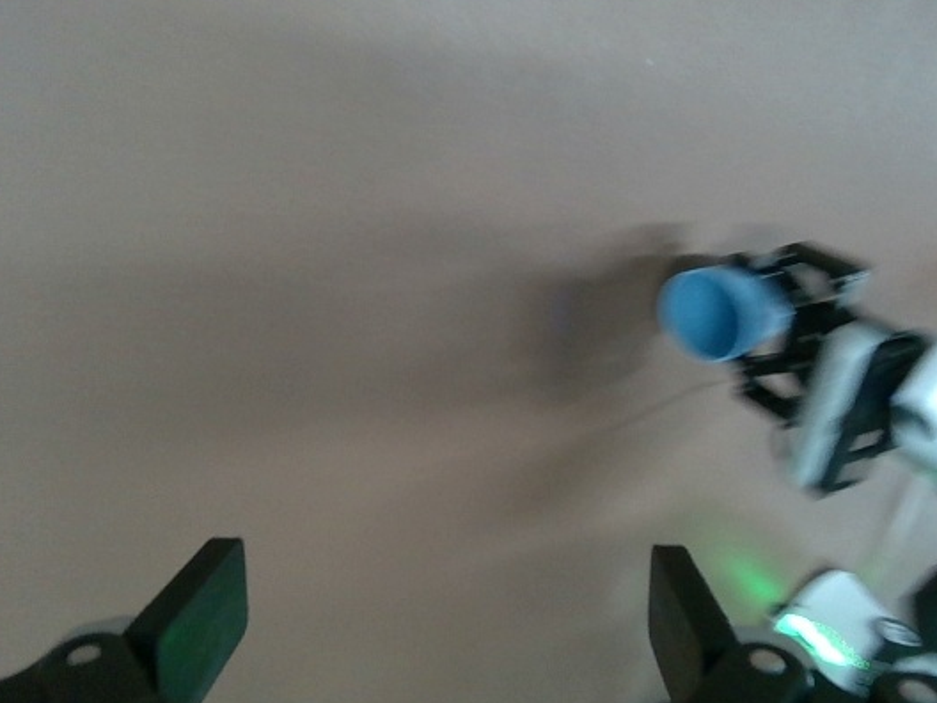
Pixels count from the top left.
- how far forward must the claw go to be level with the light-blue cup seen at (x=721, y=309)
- Around 35.0 centimetres to go.
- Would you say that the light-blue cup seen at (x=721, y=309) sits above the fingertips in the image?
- Yes.
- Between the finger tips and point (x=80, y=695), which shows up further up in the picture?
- In the picture, the finger tips appear further up.
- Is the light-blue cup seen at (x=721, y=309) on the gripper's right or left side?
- Right, judging by the image.
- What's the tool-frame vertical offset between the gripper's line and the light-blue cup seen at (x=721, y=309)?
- 4.1 centimetres up in the wrist view.
